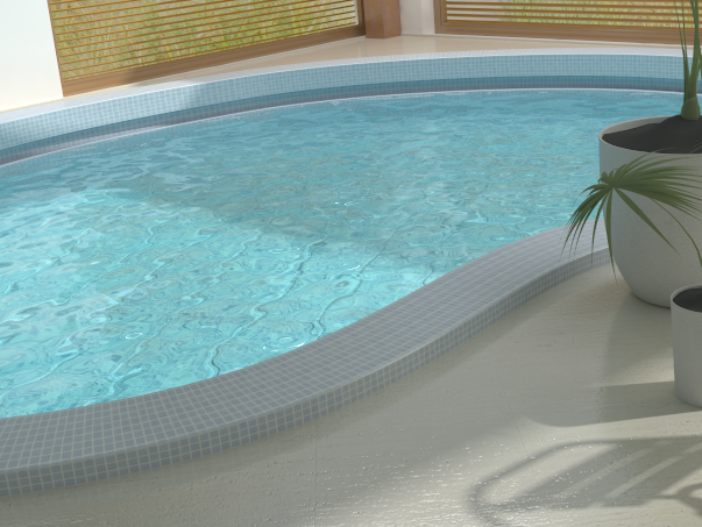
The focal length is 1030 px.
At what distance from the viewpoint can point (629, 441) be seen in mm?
3020

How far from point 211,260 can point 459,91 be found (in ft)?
15.7

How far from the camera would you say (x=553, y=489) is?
282cm

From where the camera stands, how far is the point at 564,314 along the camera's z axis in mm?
3942

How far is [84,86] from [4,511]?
7.33 metres

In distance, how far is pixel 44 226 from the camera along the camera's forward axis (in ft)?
21.6

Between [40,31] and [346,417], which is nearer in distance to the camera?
[346,417]

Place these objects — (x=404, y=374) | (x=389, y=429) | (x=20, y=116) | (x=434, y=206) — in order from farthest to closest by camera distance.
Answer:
(x=20, y=116), (x=434, y=206), (x=404, y=374), (x=389, y=429)

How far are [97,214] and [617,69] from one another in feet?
16.4

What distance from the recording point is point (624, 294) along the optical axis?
4.07 metres

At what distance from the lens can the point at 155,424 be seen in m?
3.22

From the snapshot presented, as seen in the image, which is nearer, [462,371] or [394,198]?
[462,371]

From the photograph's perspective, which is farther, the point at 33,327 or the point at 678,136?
the point at 33,327

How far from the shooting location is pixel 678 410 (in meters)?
3.17

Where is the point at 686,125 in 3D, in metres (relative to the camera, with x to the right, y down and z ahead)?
(1.24, -0.51, 3.75)

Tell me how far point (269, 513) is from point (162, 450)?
1.49 feet

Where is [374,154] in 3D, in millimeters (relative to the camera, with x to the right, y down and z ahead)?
(176, -821, 7721)

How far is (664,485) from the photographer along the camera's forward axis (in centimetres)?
279

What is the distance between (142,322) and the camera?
16.2 ft

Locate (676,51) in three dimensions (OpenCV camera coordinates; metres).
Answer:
(2.93, -1.90, 9.08)

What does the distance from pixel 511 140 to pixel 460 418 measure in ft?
15.9

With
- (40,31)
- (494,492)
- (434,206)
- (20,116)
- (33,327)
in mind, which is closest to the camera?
(494,492)

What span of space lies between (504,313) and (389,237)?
1.91 metres
